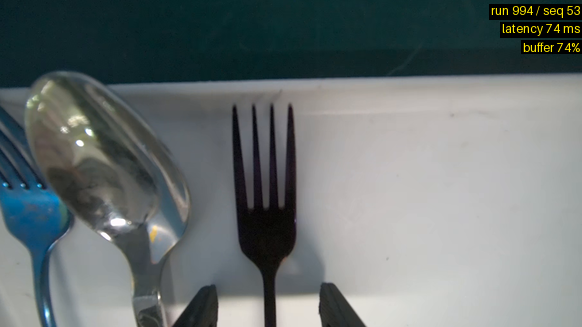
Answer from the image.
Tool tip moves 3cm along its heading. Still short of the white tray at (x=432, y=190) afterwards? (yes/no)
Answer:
No.
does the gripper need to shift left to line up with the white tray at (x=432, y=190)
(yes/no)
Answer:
No.
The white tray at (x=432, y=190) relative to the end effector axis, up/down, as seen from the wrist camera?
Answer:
3.5cm up.
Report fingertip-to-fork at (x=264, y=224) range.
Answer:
2.5cm.
